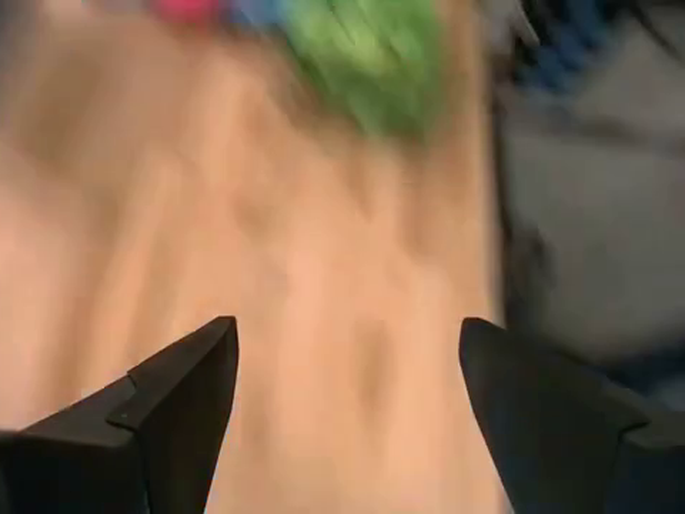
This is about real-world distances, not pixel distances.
The vector from the spot at 66,23 to the spot at 220,137 has a length of 24.4 centimeters.
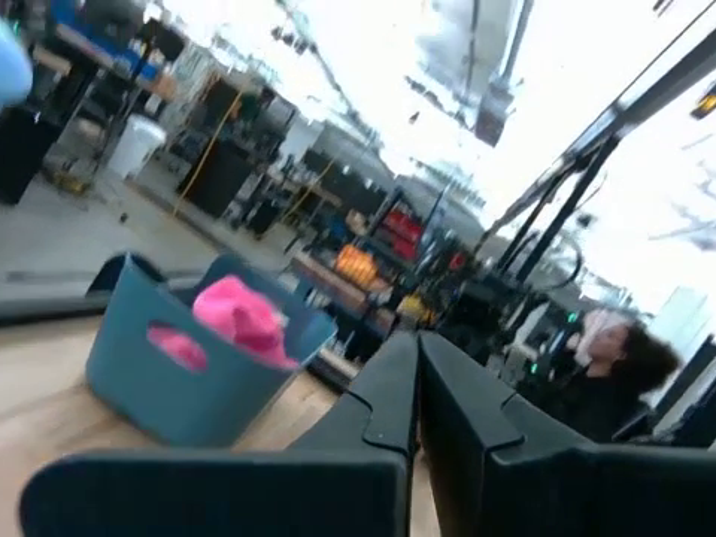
The vector from the spot at 251,402 to the spot at 36,143 has a length of 336.1 centimeters.
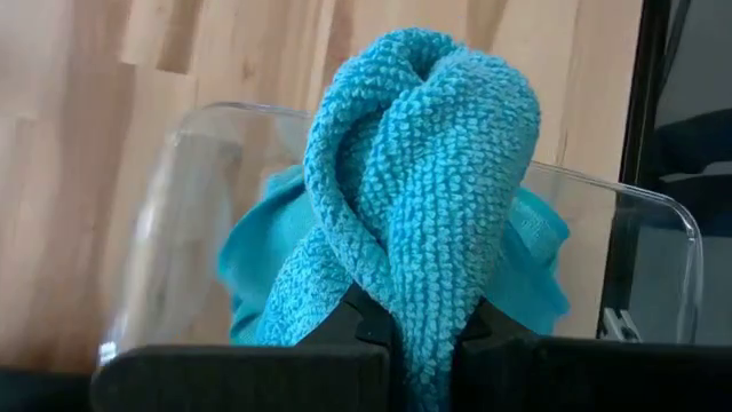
The vector from the spot at 617,248 to the spot at 55,48 has a length of 42.7 centimeters.
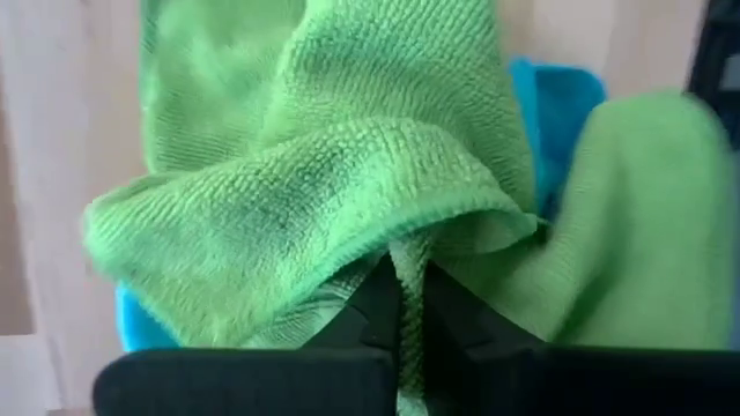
The vector from the spot at 510,113 to the spot at 287,325 has a length of 9.1 centimeters.
